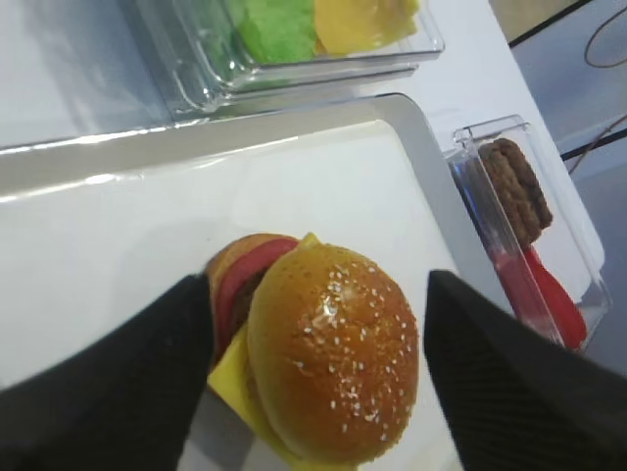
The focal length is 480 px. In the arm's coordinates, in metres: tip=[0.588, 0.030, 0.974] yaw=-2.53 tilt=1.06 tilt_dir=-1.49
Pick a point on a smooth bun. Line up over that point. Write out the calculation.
Smooth bun: at (334, 334)
Going straight down, the gripper lands at: (127, 380)
Error right in the image ≈ 0.042 m
Error up in the image ≈ 0.012 m
Image right, in the arm's axes = (cos(yaw), sin(yaw)) = (cos(-2.53), sin(-2.53)) = (-0.819, -0.574)
Image up, in the arm's axes = (-sin(yaw), cos(yaw)) = (0.574, -0.819)
Move = error right × image right + error up × image up = 0.042 × (-0.819, -0.574) + 0.012 × (0.574, -0.819) = (-0.028, -0.034) m
Target = tip + move = (0.588, 0.030) + (-0.028, -0.034) = (0.560, -0.004) m
Length of the move = √((-0.028)² + (-0.034)²) = 0.044 m
Lined up already (within 0.02 m)? 0.044 ≥ 0.02, so no
